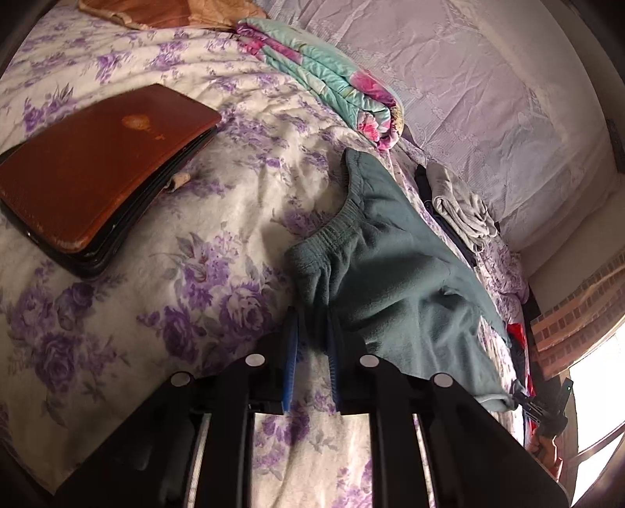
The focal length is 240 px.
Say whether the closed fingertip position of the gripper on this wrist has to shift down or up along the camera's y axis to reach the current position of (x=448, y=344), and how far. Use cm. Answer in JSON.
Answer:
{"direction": "down", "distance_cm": 5.9}

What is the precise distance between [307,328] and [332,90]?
465 millimetres

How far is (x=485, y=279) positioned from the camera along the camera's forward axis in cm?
64.7

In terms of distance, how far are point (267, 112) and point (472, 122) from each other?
81.5 cm

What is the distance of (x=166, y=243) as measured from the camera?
8.7 cm

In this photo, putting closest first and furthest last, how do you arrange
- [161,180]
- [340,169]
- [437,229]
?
[161,180], [340,169], [437,229]

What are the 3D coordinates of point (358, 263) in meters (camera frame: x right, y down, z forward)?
(0.032, 0.004, 0.159)

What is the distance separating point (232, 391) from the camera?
0.198ft

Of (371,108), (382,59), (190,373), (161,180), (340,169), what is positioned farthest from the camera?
(382,59)

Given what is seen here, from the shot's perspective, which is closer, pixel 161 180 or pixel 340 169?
pixel 161 180

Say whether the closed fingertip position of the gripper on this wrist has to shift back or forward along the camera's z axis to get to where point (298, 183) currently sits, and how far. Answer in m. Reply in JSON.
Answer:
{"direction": "forward", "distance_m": 0.052}

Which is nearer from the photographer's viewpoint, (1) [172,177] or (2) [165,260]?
(2) [165,260]

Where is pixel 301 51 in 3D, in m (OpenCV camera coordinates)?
(-0.017, -0.416, 0.355)

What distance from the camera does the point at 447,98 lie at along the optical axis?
61.1 centimetres

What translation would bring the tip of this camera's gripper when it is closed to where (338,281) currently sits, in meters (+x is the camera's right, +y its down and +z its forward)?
(0.016, -0.020, 0.009)

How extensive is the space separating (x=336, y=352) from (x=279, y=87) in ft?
1.204

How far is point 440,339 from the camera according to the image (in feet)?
0.671

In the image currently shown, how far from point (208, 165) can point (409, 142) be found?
83.0 cm

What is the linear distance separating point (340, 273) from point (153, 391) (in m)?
0.115

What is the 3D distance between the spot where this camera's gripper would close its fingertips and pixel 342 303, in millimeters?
20

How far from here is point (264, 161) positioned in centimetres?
16.5

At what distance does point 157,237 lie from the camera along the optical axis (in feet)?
0.285

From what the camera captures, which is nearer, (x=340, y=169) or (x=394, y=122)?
(x=340, y=169)

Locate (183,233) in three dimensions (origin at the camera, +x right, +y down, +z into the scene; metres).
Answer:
(-0.056, -0.010, 0.095)

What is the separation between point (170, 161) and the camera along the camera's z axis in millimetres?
105

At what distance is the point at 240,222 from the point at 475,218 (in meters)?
0.607

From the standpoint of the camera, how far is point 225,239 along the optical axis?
0.356 feet
